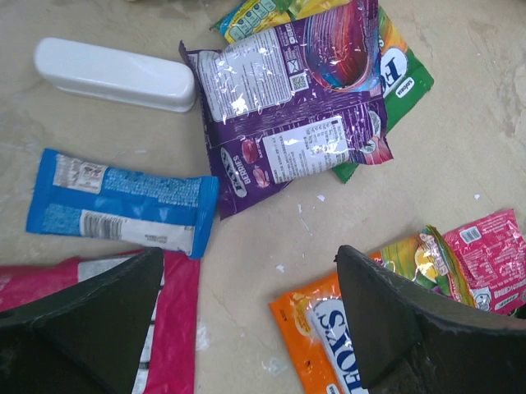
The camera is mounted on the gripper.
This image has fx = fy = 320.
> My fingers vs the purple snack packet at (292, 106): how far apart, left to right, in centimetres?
2.8 centimetres to the right
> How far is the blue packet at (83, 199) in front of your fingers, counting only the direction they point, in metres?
0.076 metres
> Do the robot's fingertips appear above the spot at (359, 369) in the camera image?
yes
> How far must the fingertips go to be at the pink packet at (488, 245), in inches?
10.9 inches
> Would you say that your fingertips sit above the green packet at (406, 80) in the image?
no
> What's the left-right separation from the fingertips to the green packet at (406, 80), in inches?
5.5 inches to the right
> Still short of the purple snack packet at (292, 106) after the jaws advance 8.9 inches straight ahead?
no
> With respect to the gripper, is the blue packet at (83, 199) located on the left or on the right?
left
